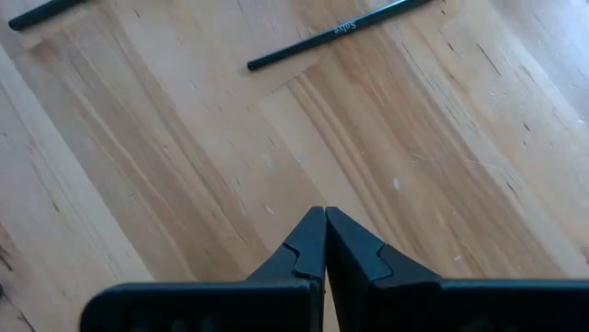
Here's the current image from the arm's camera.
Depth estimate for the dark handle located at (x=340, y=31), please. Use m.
0.153 m.
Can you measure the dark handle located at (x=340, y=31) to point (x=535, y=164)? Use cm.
12.0 cm.
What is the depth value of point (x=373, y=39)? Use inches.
6.1 in.
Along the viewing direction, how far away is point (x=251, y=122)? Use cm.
14.9 cm.
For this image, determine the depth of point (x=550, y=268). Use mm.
146 mm.
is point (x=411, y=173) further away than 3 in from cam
Yes.
